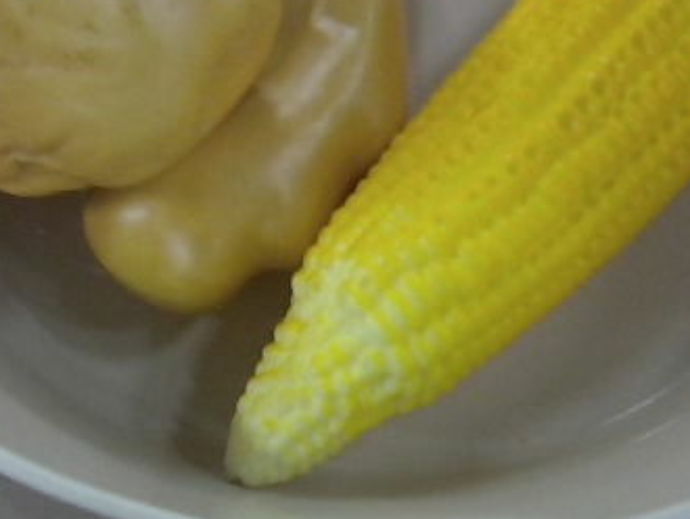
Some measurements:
I need the actual distance from the corn near (617, 134) to the point at (130, 3), not the on-screen one. -> 82 millimetres.
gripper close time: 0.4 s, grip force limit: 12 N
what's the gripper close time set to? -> 0.4 s
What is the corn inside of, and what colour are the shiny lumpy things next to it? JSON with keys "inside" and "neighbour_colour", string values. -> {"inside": "bowl", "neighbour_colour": "tan"}
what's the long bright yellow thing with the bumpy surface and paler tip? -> an ear of corn
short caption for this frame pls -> Corn beside shiny tan objects in a pale bowl
Which of the point at (67, 373) and the point at (130, 3) is the camera farther from? -> The point at (67, 373).
